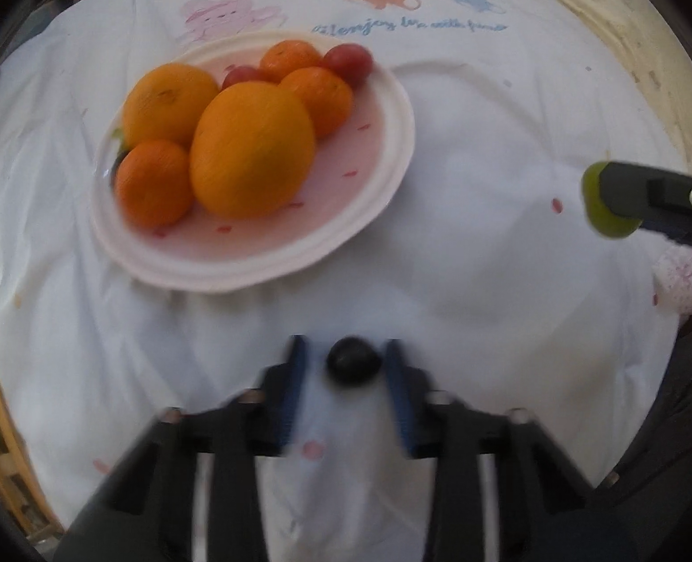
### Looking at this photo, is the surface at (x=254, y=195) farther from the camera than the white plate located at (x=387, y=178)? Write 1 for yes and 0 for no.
0

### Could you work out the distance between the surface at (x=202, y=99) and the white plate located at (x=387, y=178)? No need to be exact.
4 inches

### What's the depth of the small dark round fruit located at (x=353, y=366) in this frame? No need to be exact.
4 inches

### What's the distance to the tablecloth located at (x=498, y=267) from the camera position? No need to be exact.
5 inches

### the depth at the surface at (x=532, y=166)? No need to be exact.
6 inches

